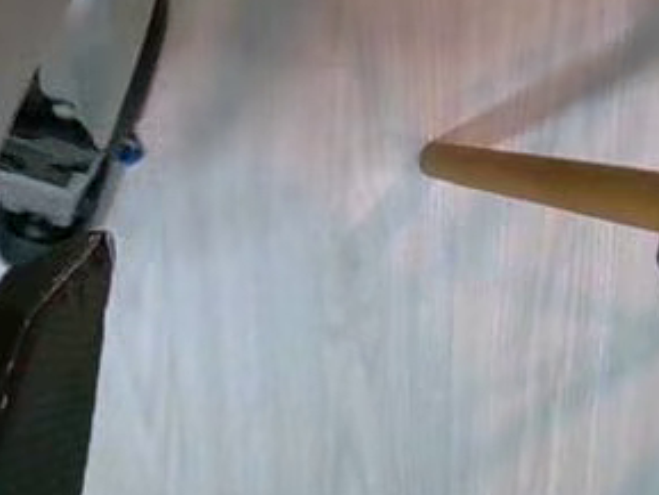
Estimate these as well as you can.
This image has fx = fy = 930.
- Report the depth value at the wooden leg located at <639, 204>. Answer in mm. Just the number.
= 395
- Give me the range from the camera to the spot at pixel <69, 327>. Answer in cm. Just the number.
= 9.4
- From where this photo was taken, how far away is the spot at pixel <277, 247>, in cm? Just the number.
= 59.8
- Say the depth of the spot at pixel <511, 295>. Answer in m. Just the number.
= 0.652
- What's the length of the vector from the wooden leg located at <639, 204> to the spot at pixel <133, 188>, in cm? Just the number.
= 30.2
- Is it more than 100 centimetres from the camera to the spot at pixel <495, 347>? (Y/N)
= N
